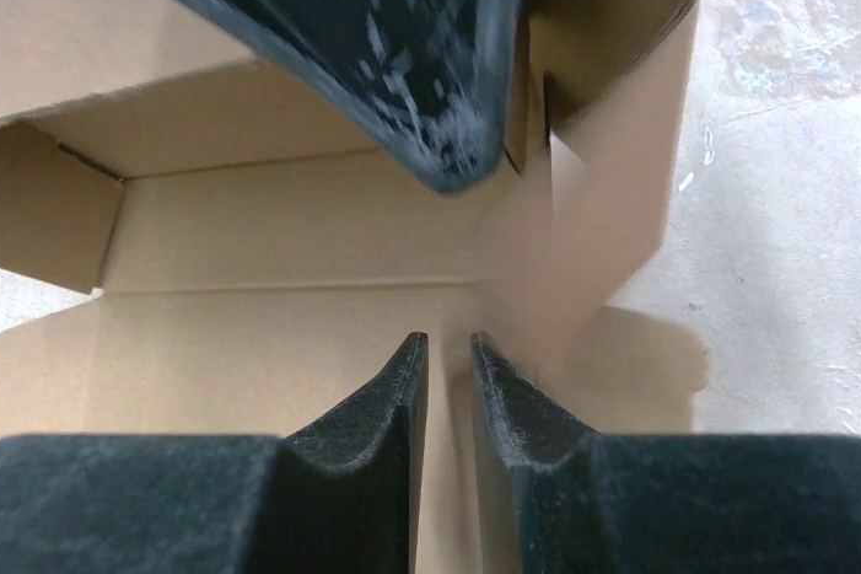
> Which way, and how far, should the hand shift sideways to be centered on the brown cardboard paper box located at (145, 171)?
Left 127 millimetres
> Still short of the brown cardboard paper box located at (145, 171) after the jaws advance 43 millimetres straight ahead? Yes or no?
Yes
